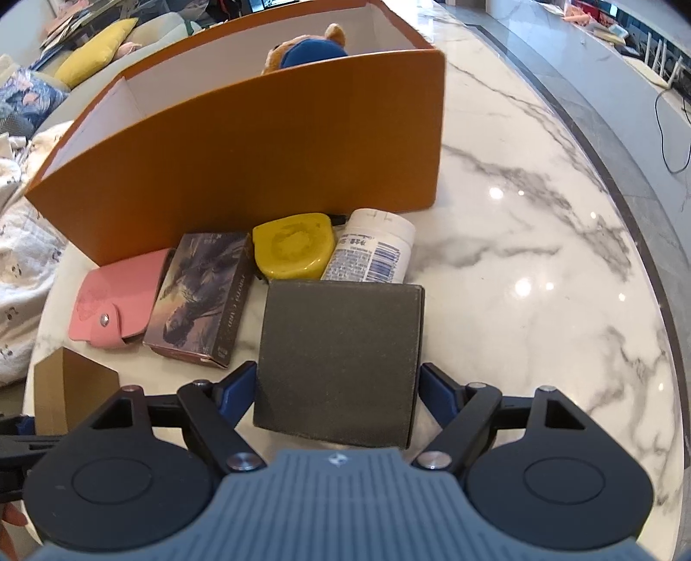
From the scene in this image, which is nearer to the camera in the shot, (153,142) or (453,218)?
(153,142)

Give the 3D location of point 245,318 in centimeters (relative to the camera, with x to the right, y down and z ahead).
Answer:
(-6.1, 1.8, 20.3)

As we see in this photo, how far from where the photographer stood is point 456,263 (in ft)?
0.66

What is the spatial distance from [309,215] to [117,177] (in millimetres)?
133

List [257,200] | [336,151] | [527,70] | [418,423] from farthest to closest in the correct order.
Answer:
[527,70] → [257,200] → [336,151] → [418,423]

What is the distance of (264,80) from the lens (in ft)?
0.42

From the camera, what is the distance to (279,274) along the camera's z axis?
0.630ft

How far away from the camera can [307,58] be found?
0.17 meters

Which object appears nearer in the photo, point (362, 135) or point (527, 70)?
point (362, 135)

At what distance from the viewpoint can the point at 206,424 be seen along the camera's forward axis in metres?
0.07

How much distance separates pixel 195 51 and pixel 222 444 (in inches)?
14.89

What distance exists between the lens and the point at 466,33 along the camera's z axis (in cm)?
39.9

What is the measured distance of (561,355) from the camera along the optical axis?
0.526 feet

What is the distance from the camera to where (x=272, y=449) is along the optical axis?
16.0cm

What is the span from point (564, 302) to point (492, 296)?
5.3cm

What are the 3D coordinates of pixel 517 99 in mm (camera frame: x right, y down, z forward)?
(204, -220, 283)

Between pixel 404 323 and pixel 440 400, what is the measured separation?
3.0cm
